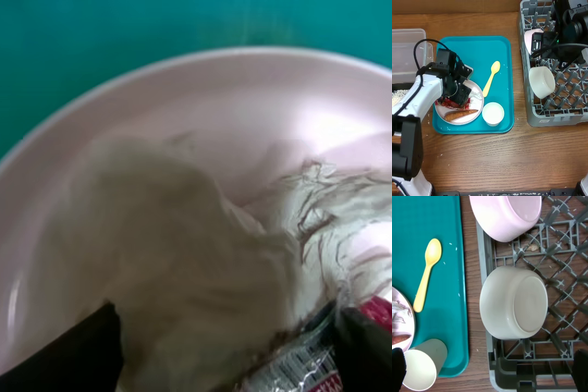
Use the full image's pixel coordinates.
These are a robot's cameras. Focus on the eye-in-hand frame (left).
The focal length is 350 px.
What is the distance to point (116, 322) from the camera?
0.093 metres

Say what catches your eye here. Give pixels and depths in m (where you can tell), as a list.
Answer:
- wrapper (385, 320)
- crumpled white napkin (177, 251): 0.096 m

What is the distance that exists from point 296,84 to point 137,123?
0.155ft

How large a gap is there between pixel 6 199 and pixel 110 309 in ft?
0.140

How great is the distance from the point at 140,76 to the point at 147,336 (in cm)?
6.8

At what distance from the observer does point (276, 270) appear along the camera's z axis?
0.299 feet

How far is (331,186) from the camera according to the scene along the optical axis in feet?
0.344

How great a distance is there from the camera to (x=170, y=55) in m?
0.109

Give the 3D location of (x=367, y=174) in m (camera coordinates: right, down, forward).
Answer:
(0.054, -0.007, 0.106)

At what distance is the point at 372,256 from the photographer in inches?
4.39

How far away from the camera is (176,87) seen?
0.331 ft

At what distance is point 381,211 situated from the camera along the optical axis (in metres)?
0.105

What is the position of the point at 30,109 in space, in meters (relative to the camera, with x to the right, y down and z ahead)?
(-0.050, -0.027, 0.115)

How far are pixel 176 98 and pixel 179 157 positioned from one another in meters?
0.017

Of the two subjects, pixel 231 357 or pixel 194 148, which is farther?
pixel 194 148

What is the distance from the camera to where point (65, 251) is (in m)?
0.105
